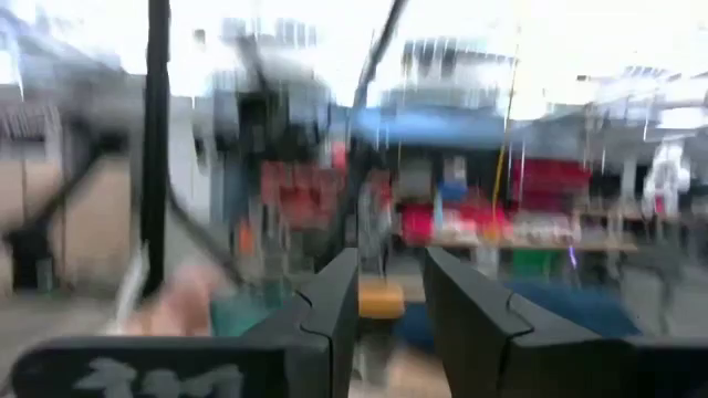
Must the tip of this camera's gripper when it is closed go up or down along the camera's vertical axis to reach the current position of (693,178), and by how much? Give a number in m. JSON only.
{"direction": "up", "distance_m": 0.219}

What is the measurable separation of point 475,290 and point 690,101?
17.042ft

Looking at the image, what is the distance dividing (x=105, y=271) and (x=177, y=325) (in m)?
3.564

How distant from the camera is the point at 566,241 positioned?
257.1 centimetres

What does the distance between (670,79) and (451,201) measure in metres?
2.693

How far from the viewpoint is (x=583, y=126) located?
4115 millimetres

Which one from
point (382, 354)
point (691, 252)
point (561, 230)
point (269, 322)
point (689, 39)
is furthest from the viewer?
point (689, 39)

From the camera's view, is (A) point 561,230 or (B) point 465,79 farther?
(B) point 465,79

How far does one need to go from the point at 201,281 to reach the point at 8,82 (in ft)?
14.161

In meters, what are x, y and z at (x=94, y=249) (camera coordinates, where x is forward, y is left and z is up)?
(3.291, 2.426, -0.449)

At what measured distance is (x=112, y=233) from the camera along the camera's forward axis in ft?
11.126

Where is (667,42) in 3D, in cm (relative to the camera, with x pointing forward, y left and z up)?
(358.2, -314.2, 159.9)

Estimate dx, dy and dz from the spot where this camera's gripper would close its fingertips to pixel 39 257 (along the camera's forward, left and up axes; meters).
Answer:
(0.610, 0.653, -0.095)

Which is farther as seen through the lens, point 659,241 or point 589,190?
point 589,190

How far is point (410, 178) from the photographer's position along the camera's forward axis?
4137mm

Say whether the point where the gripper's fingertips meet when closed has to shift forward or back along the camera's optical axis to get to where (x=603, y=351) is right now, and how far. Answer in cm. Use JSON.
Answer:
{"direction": "back", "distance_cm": 7.1}

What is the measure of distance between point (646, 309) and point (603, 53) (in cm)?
260.6

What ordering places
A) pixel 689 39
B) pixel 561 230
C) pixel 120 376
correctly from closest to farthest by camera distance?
pixel 120 376, pixel 561 230, pixel 689 39

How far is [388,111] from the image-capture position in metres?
4.151

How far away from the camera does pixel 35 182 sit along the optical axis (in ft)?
9.613

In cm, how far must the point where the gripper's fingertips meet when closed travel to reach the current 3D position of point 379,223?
228.0

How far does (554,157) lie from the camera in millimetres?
4146

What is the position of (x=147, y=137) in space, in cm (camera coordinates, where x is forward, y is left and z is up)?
(69.0, 40.4, 12.3)

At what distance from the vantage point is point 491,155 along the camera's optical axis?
13.660ft

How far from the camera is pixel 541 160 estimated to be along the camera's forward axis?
4153 millimetres

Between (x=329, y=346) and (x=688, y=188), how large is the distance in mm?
4270
